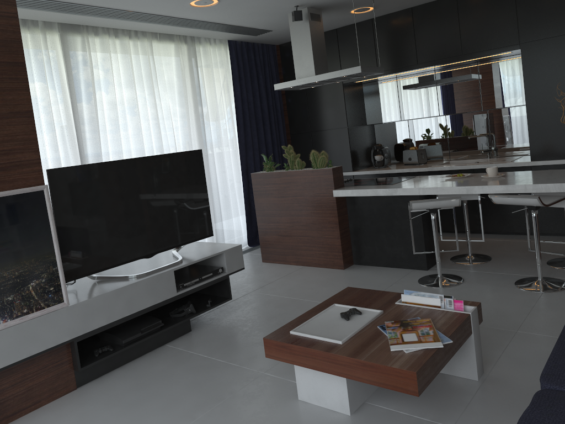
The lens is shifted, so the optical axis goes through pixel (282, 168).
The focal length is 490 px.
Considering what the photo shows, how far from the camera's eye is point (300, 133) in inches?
260

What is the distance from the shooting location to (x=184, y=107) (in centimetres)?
541

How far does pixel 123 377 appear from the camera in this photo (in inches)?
115

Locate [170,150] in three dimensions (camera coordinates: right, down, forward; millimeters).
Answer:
(-1215, -189, 5273)

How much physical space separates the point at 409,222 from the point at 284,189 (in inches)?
50.6

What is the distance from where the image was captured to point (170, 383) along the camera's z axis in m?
2.77

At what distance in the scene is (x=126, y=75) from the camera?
491 centimetres

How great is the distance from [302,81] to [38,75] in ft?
7.92

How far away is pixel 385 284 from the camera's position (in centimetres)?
401

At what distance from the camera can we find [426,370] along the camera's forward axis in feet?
6.43

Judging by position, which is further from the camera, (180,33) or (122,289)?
(180,33)

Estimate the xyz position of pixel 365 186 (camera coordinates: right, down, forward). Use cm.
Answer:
(77, 16, 450)

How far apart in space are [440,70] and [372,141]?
1.30 metres

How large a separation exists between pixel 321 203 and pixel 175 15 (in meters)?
2.24

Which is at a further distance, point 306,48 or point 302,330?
point 306,48

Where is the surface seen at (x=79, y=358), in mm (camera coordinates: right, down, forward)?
(-1170, 1093, 2805)

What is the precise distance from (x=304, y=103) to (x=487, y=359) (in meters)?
4.38

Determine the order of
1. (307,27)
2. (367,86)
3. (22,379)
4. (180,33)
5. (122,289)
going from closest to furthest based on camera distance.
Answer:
(22,379), (122,289), (307,27), (180,33), (367,86)

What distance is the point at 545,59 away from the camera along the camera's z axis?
15.2ft

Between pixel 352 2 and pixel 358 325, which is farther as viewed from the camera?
pixel 352 2

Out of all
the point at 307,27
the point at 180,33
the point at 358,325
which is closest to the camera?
the point at 358,325

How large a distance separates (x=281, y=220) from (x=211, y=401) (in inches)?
101

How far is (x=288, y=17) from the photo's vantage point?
519 cm
